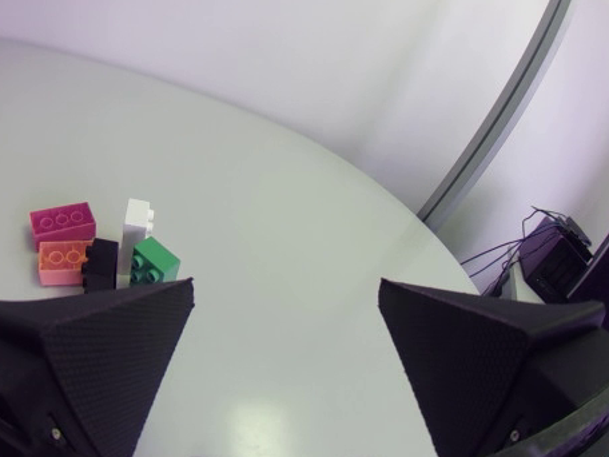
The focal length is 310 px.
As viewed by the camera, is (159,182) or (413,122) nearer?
(159,182)

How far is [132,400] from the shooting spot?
65 mm

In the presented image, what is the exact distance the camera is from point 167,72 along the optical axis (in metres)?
0.615

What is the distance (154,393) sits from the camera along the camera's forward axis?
0.078 m

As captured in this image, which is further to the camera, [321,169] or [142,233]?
[321,169]

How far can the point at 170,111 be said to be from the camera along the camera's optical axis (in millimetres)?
508

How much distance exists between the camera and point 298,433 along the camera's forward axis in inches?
7.96

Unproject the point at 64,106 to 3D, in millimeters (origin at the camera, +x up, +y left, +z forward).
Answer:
(196, 396, 357)

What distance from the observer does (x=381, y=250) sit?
479 mm

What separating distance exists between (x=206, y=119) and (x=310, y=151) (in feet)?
0.790

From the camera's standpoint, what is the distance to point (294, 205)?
0.460 meters

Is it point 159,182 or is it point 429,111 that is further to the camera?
point 429,111

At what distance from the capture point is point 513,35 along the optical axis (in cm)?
60.3

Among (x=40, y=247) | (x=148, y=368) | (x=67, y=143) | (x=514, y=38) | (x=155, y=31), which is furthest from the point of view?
(x=514, y=38)

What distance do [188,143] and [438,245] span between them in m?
0.536

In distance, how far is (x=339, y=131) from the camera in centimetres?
77.5

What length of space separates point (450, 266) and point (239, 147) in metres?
0.471

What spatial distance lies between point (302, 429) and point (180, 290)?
18.1 centimetres

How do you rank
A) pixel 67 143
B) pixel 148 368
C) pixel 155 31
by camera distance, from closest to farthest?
pixel 148 368, pixel 67 143, pixel 155 31

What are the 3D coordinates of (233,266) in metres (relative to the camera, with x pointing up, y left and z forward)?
(-0.040, 0.074, 0.308)

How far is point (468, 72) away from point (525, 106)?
267mm

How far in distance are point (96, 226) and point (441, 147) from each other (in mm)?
884

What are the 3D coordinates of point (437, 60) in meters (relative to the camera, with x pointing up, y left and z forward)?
(0.435, -0.359, 0.662)
